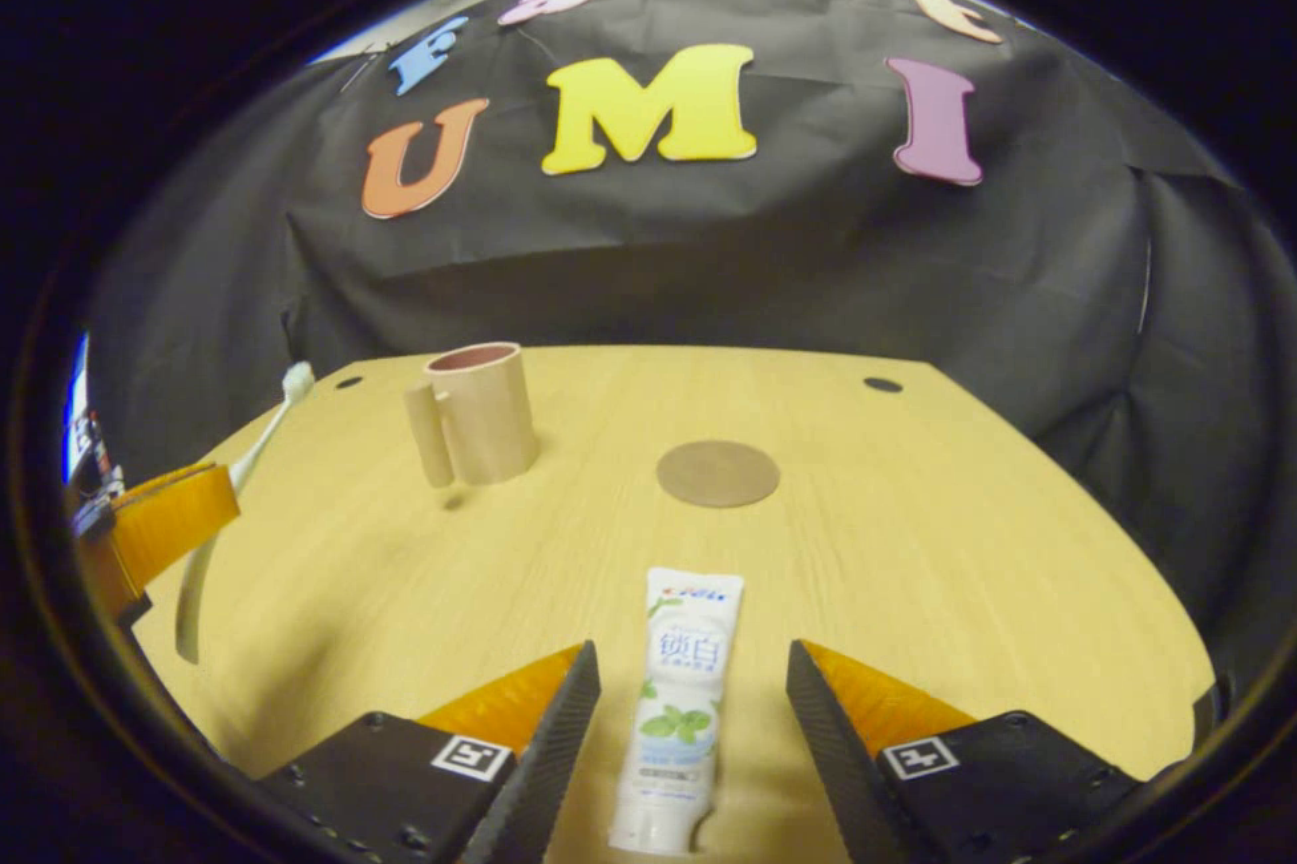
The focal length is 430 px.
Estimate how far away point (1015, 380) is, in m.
0.556
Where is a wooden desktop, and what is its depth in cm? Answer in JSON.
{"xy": [909, 560], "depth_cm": 22.7}
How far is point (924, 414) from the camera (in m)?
0.428
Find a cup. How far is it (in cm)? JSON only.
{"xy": [479, 412], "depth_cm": 25.3}
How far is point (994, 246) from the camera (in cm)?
45.4
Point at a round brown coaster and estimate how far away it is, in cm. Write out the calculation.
Position in the image: (718, 473)
Opposite edges: (657, 474), (780, 474)
Apparent size = 780 - 657 = 123 px
Physical size ≈ 9.1 cm
Distance = focal length · physical size / apparent size = 430 · 9.1 / 123 = 31.8 cm
